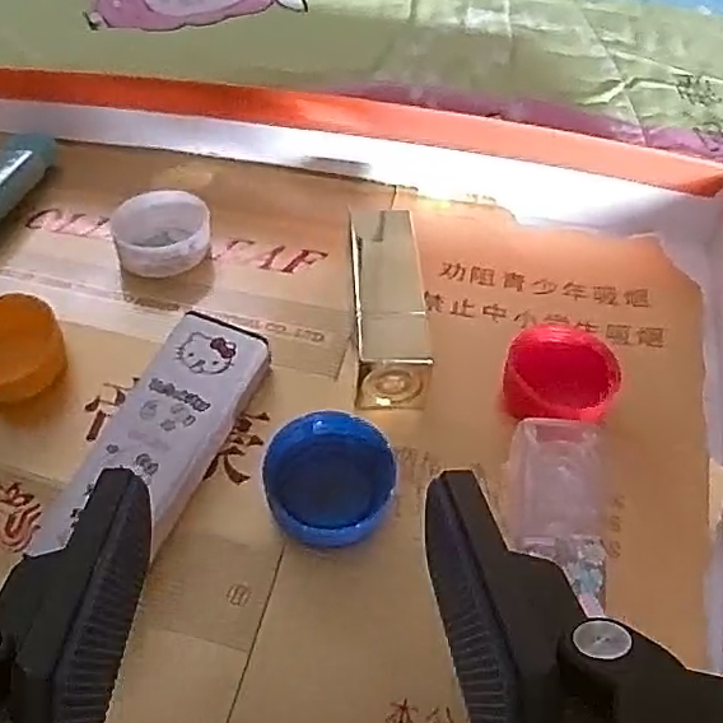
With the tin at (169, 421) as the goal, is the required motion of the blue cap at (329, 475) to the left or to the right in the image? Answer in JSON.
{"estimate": "left"}
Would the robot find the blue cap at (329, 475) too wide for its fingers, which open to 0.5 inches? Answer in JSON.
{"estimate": true}
